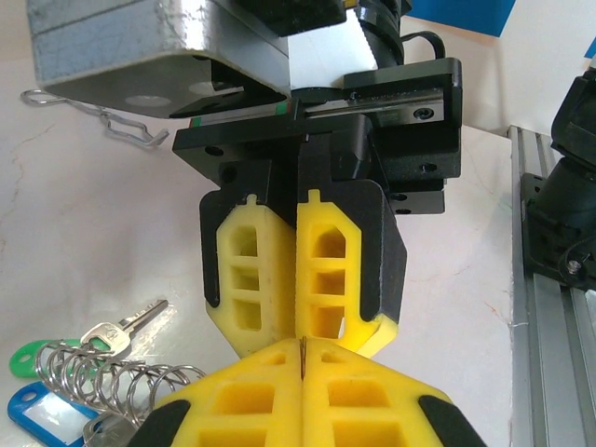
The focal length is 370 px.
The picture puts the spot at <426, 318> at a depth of 26.1 cm.
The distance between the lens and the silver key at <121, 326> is 22.1 cm.
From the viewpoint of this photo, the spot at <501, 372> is 23.4 cm away.
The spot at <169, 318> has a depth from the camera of 23.0 cm.
